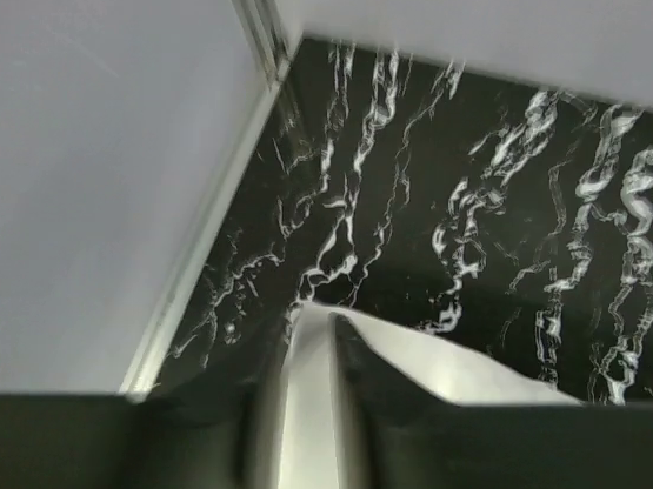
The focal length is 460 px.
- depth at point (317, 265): 0.458 m.
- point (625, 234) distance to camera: 0.430 m.
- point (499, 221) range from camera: 0.449 m.
